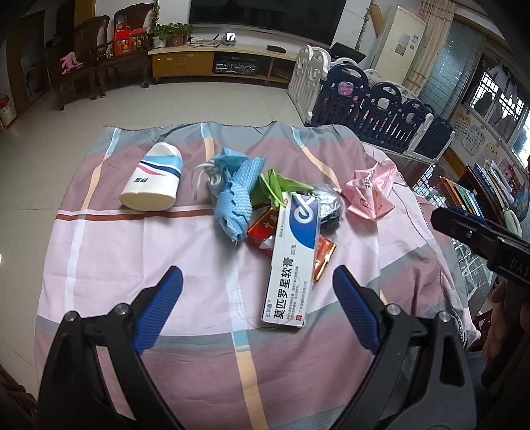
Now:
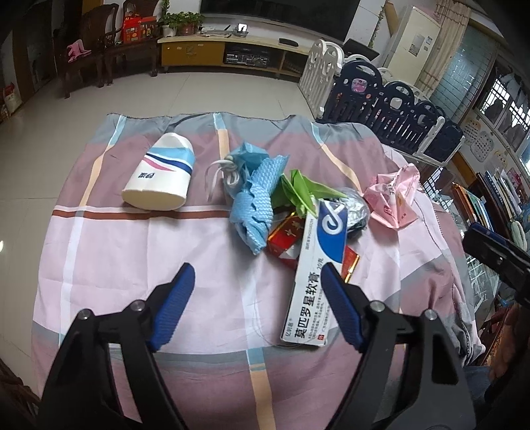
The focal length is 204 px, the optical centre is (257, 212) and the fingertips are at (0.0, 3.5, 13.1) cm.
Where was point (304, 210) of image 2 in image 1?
[277, 204]
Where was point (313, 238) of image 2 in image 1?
[286, 227]
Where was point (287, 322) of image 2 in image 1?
[266, 303]
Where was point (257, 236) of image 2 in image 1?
[235, 227]
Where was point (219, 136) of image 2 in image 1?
[205, 144]
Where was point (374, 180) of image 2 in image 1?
[352, 176]
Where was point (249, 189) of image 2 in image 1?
[230, 188]
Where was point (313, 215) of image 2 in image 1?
[285, 207]
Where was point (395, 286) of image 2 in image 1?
[373, 273]
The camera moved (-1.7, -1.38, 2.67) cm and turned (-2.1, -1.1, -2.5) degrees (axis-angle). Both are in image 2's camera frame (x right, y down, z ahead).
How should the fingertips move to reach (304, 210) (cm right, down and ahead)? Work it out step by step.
Match in image 1: (277, 204)
Lens distortion: small
Without the rotation = (277, 204) rotated by (2.1, 1.1, 2.5) degrees = (282, 197)
Shift in x = 282 - 304 = -22 px
Pixels from centre = 282 - 257 = 25 px
Depth = (focal length * move right - pixels from centre * move ahead) / shift = (204 * (-1.7) - 25 * 2.67) / (-22) = (-346.8 - 66.75) / (-22) = -413.55 / (-22) = 18.8 cm
Right of the camera = (x - centre x) * depth / focal length = (304 - 257) * 18.8 / 204 = 4.3 cm
Down from the camera = (y - centre y) * depth / focal length = (210 - 212) * 18.8 / 204 = -0.2 cm
Offset = (right, down, depth) - fingertips = (4.3, -0.2, 18.8) - (0.0, 3.5, 13.1) = (4.3, -3.7, 5.7) cm
Is that point where the fingertips would close? no
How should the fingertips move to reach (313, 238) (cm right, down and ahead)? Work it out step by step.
Match in image 1: (286, 227)
Lens distortion: small
Without the rotation = (286, 227) rotated by (2.1, 1.1, 2.5) degrees = (289, 221)
Shift in x = 289 - 313 = -24 px
Pixels from centre = 289 - 257 = 32 px
Depth = (focal length * move right - pixels from centre * move ahead) / shift = (204 * (-1.7) - 32 * 2.67) / (-24) = (-346.8 - 85.44) / (-24) = -432.24 / (-24) = 18.0 cm
Right of the camera ~ 5.1 cm
Down from the camera ~ 2.4 cm
Offset = (right, down, depth) - fingertips = (5.1, 2.4, 18.0) - (0.0, 3.5, 13.1) = (5.1, -1.1, 4.9) cm
Is that point where the fingertips would close? no
